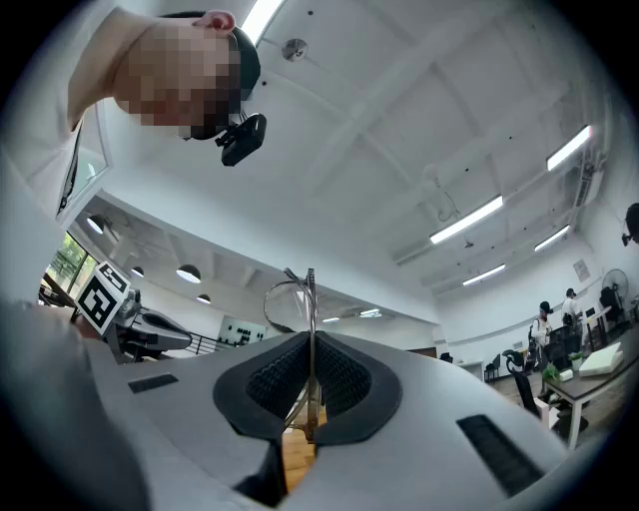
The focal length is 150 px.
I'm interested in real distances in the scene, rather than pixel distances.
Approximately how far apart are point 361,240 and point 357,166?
1452 millimetres

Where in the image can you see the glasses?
[291,300]

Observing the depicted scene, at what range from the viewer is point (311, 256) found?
6.858ft

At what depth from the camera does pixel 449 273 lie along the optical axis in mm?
3724

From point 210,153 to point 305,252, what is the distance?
2199 mm

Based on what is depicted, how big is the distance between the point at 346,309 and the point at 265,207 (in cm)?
586.3

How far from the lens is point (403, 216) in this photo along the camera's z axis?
262.1 cm

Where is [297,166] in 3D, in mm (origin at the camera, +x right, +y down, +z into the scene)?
(-328, -1411, 2153)

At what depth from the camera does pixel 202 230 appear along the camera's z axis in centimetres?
137.6

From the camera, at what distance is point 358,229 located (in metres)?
3.11

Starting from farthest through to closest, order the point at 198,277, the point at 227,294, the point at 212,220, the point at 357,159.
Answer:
the point at 227,294
the point at 198,277
the point at 357,159
the point at 212,220

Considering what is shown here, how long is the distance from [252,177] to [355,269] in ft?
7.48

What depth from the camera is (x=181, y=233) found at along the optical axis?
1283 millimetres

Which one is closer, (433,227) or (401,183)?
(401,183)

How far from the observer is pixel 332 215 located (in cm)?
281.8

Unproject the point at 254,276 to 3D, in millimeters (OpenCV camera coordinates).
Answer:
(-2415, 783, 5448)

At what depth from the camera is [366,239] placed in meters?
3.19

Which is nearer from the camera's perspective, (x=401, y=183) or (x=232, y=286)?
(x=401, y=183)
